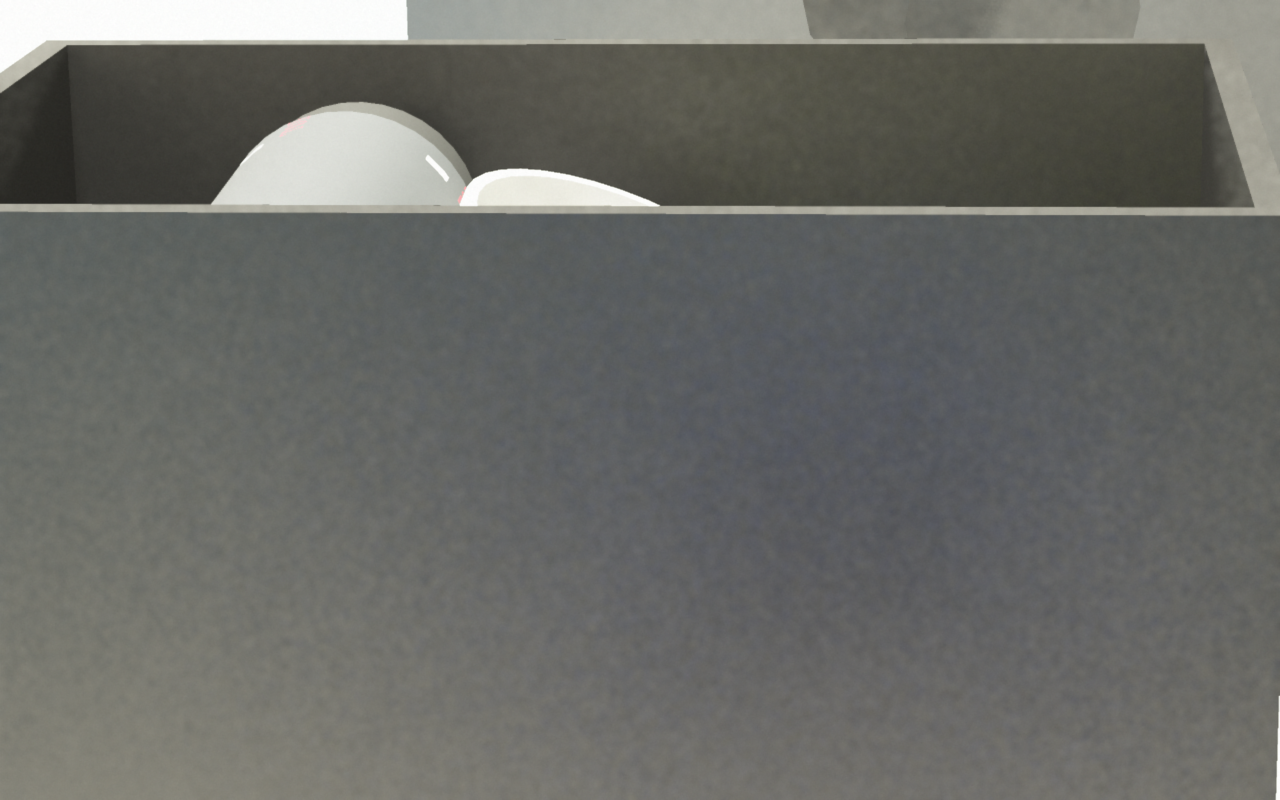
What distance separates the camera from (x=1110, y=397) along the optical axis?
730 mm

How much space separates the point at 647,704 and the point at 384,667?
0.181 feet

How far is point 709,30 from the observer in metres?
1.515

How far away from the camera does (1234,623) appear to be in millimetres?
740

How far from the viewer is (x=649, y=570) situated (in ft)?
2.457

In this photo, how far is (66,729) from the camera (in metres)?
0.771

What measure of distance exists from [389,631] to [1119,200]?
252mm

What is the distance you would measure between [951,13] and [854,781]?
465 millimetres

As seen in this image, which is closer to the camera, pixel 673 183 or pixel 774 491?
pixel 774 491

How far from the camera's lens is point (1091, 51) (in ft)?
2.971

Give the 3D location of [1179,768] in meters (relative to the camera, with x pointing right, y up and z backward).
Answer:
(0.110, -0.075, -0.750)

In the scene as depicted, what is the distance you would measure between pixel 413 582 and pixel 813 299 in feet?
0.336

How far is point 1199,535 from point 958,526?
4.8 cm

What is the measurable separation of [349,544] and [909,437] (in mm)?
117

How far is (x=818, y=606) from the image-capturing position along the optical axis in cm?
74.8

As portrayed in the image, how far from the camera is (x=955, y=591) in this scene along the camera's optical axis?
744mm

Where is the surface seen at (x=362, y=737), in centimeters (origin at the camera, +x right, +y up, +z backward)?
(-5.8, -7.0, -76.5)

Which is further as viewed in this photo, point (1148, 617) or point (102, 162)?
point (102, 162)

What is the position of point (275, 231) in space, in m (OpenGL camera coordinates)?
(-0.073, 0.034, -0.737)

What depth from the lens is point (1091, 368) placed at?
2.391 feet
